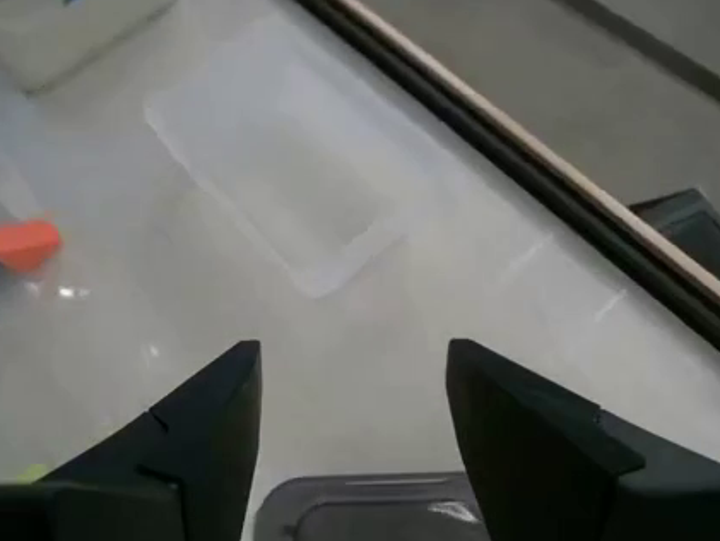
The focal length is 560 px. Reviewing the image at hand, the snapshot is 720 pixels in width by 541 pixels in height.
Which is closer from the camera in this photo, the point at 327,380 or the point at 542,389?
the point at 542,389

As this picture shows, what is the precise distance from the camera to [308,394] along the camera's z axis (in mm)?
367

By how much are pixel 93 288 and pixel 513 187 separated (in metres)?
0.32

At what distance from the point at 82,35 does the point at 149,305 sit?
25.2 centimetres

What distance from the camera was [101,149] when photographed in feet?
1.47

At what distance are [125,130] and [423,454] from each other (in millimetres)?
347

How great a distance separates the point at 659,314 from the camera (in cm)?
38.8

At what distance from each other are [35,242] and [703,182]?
4.891ft

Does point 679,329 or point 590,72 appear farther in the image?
point 590,72

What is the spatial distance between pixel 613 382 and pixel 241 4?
443 mm

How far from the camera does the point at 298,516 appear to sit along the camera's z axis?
1.102 ft

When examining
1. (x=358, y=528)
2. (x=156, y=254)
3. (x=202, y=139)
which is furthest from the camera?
(x=202, y=139)

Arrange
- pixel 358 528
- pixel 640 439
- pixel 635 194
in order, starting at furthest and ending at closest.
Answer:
pixel 635 194 > pixel 358 528 > pixel 640 439

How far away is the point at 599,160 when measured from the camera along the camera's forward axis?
1.45m

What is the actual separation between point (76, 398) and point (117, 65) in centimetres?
29.7

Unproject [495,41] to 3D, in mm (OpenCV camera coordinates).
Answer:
(380, -649, 1624)

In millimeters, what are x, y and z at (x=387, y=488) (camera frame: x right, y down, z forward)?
(16, 134, 342)

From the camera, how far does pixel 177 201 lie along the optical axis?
42.8cm

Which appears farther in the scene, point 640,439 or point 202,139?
point 202,139

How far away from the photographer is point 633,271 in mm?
397

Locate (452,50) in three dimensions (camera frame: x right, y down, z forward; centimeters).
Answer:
(25.8, -62.3, 161.3)

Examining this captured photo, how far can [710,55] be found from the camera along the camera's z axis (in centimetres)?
157.8

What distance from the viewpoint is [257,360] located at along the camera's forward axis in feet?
0.33
